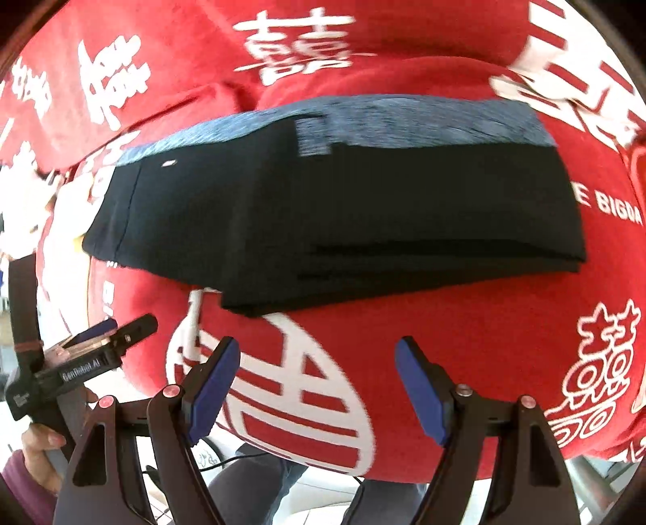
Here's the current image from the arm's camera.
> What distance separates the red cloth at pixel (464, 343) from the camera? (Unit: cm) Roughly is fine. Don't use digits.
sixteen centimetres
> Point (208, 400) nearer to the lens than the black pants at pixel (335, 210)?
yes
> How far is the blue-grey waistband at pixel (404, 121) to the black pants at pixel (335, 210)? (Unit: cm) Roughly is fine. Don't use digits.
nine centimetres
> Need to know the nearer one: point (142, 295) or point (424, 343).
point (424, 343)
> what depth is the blue-grey waistband at pixel (404, 121) at
(Unit: cm) Roughly is fine. Don't use digits.
sixteen centimetres
> Need depth of point (155, 199) from the camera. (Unit: cm) Roughly is fine. Don't use digits.
twenty-five centimetres
